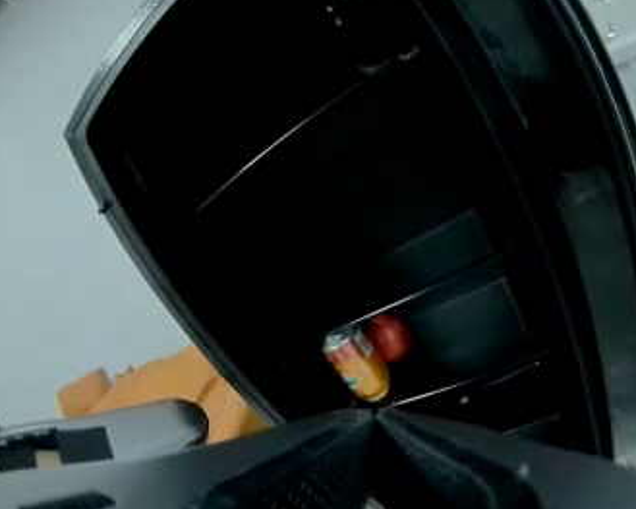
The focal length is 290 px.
Input: Give a pixel on the can, and its distance along the optical axis in mm.
Output: 352,366, 370 mm
